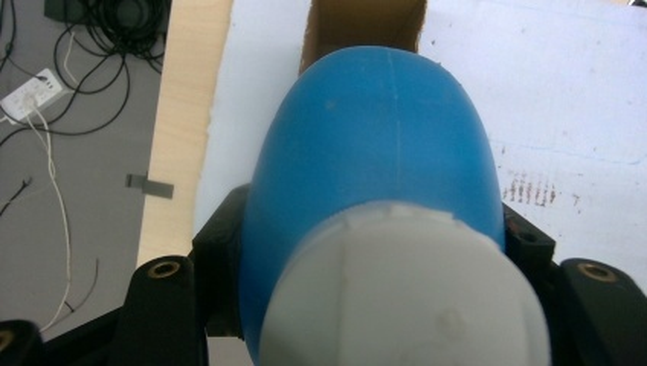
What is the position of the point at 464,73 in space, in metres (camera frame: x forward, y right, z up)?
(0.447, 0.190, 0.148)

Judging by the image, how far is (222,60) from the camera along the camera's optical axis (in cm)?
45.7

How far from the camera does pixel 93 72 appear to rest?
1.131 metres

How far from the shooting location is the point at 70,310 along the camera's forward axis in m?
1.198

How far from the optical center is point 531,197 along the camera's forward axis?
1.500ft

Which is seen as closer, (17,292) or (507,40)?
(507,40)

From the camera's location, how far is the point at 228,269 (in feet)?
0.270

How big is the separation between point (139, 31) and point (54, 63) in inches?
12.78

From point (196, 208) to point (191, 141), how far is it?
0.097 m

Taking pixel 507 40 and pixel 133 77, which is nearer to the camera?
pixel 507 40

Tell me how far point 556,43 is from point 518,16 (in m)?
0.064

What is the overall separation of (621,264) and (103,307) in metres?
1.462

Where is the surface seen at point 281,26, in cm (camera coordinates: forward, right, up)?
(45.0, -5.8, 21.4)

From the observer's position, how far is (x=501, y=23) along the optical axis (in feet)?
1.446

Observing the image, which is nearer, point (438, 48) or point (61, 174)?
point (438, 48)

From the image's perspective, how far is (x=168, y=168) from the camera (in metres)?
0.482

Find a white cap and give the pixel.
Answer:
[405,298]

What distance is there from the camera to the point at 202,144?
18.78 inches
